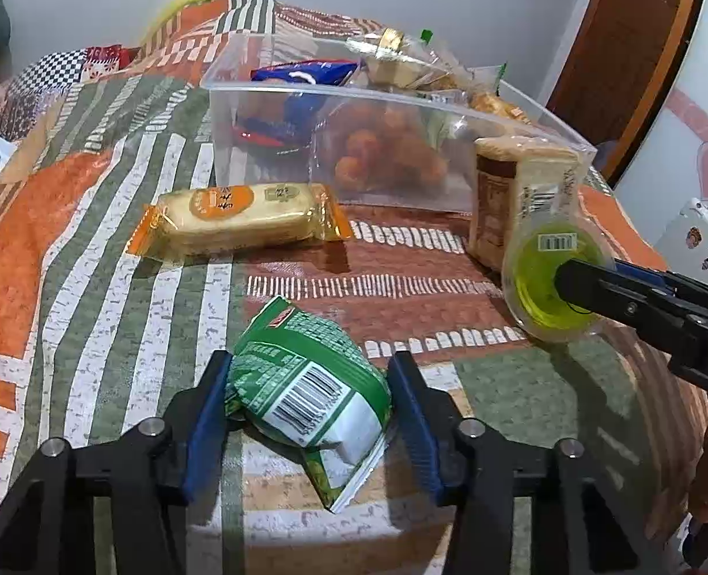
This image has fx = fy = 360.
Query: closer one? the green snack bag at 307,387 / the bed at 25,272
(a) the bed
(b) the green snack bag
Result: b
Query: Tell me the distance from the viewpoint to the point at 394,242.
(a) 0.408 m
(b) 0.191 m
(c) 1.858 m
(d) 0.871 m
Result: b
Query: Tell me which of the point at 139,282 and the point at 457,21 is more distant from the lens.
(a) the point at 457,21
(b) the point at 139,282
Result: a
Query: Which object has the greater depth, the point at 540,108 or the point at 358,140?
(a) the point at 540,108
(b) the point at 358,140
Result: a
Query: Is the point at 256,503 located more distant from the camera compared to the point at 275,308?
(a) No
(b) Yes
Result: a
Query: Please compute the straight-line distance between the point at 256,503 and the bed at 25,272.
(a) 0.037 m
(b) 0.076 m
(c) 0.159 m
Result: c
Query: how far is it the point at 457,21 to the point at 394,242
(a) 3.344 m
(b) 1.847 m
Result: b
